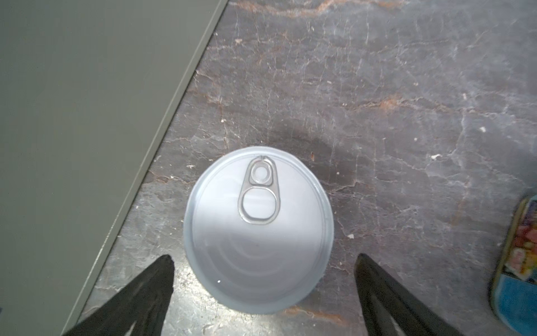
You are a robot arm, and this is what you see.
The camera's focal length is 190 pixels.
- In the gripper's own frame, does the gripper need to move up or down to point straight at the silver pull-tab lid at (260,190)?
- Up.
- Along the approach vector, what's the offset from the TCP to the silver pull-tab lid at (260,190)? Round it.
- 0.02 metres forward.
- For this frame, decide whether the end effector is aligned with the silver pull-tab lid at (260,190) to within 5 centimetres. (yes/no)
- yes
